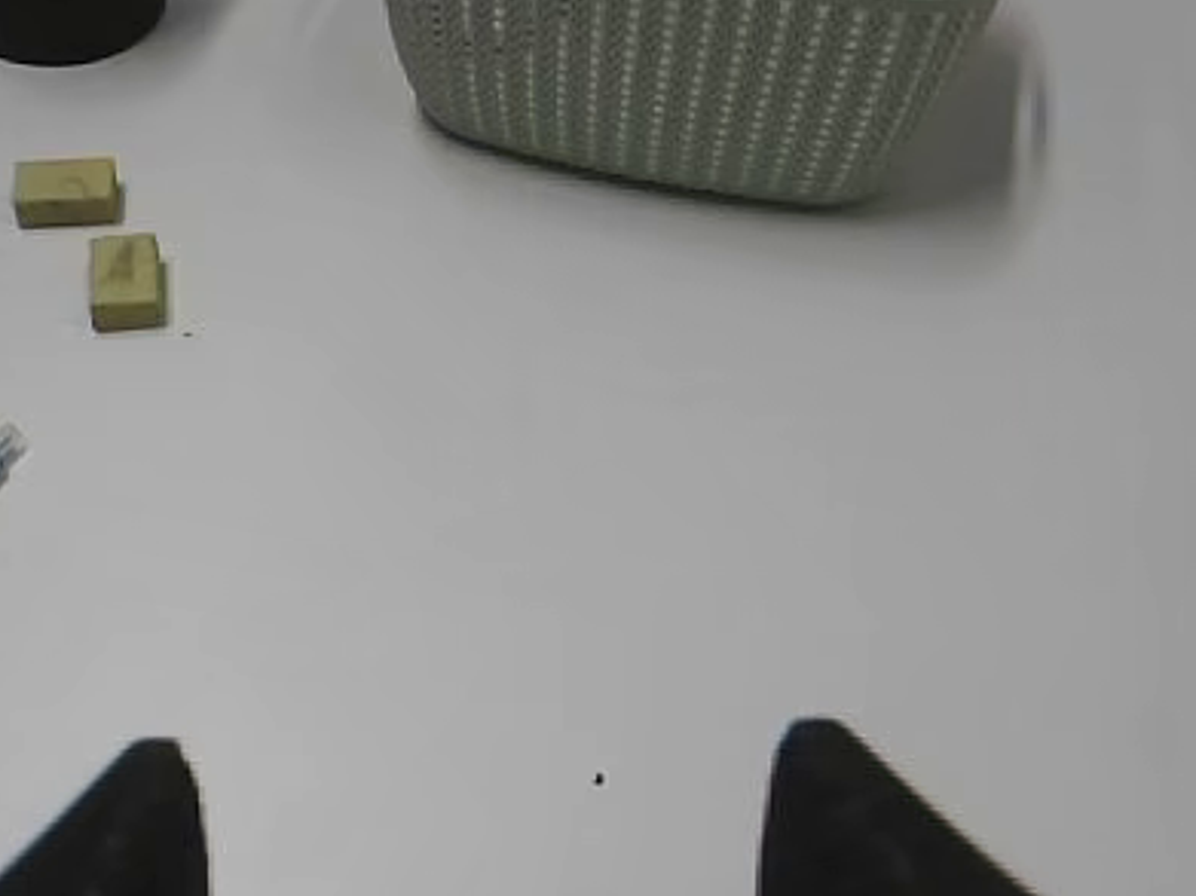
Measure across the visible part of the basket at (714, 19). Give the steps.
Real size ≈ 18.5 cm
Edges: (393, 27), (980, 27)
Apparent size = 980 - 393 = 587 px
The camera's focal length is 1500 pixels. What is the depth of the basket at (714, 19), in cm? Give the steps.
Distance = focal length × real size / apparent size = 1500 × 18.5 / 587 = 47.3 cm
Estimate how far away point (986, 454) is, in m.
0.44
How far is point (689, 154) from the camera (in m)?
0.49
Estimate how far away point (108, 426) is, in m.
0.44
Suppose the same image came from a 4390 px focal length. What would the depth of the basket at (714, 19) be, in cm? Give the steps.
Distance = focal length × real size / apparent size = 4390 × 18.5 / 587 = 138.4 cm
